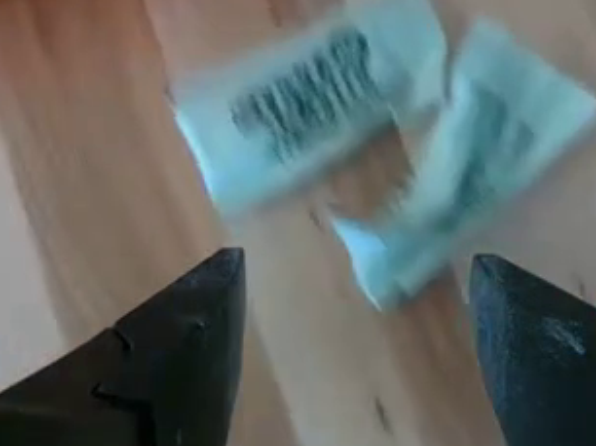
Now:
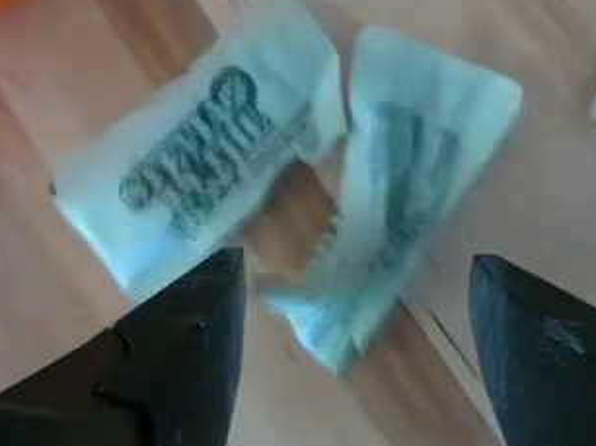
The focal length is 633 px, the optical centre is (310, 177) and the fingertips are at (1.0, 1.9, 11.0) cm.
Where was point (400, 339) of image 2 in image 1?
[440, 299]
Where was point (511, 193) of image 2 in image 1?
[567, 191]
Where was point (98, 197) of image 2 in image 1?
[209, 111]
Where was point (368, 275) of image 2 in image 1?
[428, 232]
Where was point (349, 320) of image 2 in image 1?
[401, 270]
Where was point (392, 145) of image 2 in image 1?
[478, 124]
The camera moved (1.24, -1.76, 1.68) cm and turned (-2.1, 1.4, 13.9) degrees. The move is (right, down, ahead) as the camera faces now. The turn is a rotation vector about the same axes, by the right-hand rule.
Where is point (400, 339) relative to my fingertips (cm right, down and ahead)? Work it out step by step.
Same point in image 1: (440, 299)
Lens distortion: small
Corrected for the turn = (440, 299) rotated by (2.1, -1.4, -13.9) degrees = (446, 242)
Parallax in y = 242 - 339 = -97 px
Pixels from centre = 242 - 177 = 65 px
Depth = (focal length * move down - pixels from centre * move ahead) / parallax = (633 * (-1.76) - 65 * 1.68) / (-97) = (-1114.08 - 109.2) / (-97) = -1223.28 / (-97) = 12.6 cm
Right of the camera = (x - centre x) * depth / focal length = (400 - 310) * 12.6 / 633 = 1.8 cm
Down from the camera = (y - centre y) * depth / focal length = (339 - 177) * 12.6 / 633 = 3.2 cm
Offset = (right, down, depth) - fingertips = (1.8, 3.2, 12.6) - (1.0, 1.9, 11.0) = (0.8, 1.3, 1.6) cm
Between the fingers? no
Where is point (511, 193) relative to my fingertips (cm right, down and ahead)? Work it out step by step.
Same point in image 1: (567, 191)
Lens distortion: small
Corrected for the turn = (567, 191) rotated by (2.1, -1.4, -13.9) degrees = (543, 108)
Parallax in y = 108 - 193 = -85 px
Pixels from centre = 108 - 177 = -69 px
Depth = (focal length * move down - pixels from centre * move ahead) / parallax = (633 * (-1.76) - (-69) * 1.68) / (-85) = (-1114.08 - (-115.92)) / (-85) = -998.16 / (-85) = 11.7 cm
Right of the camera = (x - centre x) * depth / focal length = (511 - 310) * 11.7 / 633 = 3.7 cm
Down from the camera = (y - centre y) * depth / focal length = (193 - 177) * 11.7 / 633 = 0.3 cm
Offset = (right, down, depth) - fingertips = (3.7, 0.3, 11.7) - (1.0, 1.9, 11.0) = (2.7, -1.6, 0.7) cm
Between the fingers? maybe
